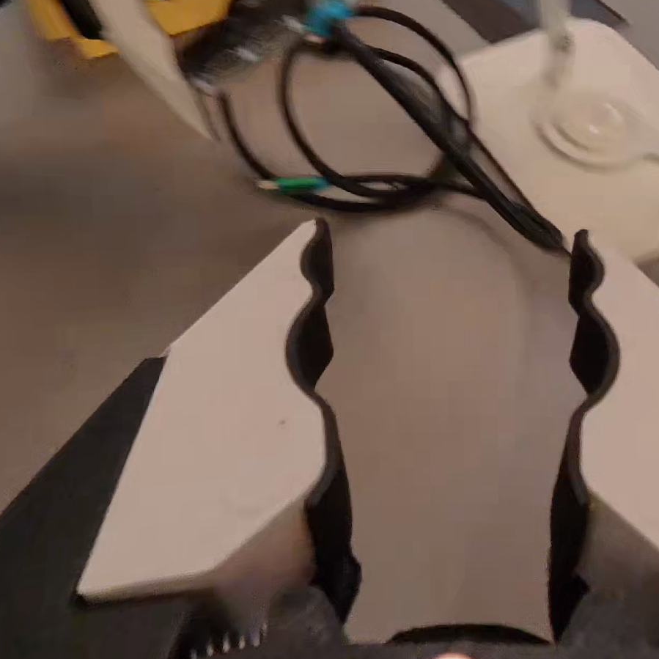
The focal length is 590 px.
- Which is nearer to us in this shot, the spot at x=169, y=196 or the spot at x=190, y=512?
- the spot at x=190, y=512
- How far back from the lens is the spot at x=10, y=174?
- 0.469 meters
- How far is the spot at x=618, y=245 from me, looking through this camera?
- 0.353 meters
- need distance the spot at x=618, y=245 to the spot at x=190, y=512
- 0.355 meters
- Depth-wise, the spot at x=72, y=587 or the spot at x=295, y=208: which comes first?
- the spot at x=72, y=587
